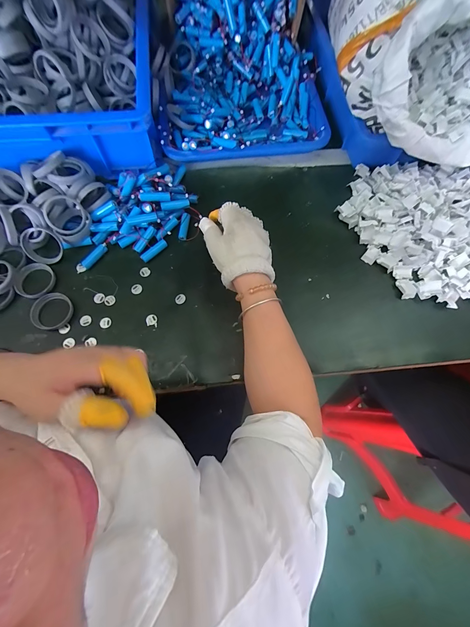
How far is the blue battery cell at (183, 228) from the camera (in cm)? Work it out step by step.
Edge pixels: (186, 212), (181, 240)
True span ≈ 5.1 cm
Apparent span = √((186 − 181)² + (240 − 212)²) = 28 px
Focal length ≈ 270 px
Depth = focal length × true span ÷ apparent span = 270 × 5.1 ÷ 28 = 49.2 cm
